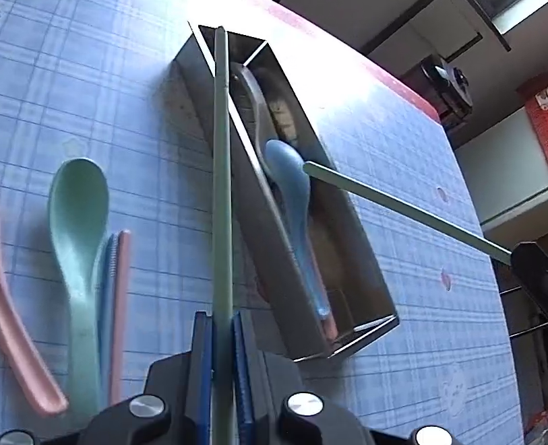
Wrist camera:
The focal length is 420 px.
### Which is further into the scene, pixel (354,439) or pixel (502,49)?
Pixel (502,49).

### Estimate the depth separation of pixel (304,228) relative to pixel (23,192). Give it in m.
0.120 meters.

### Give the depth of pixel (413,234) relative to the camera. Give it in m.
0.478 meters.

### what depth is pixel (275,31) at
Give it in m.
0.479 meters.

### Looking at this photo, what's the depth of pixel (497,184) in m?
1.770 meters.

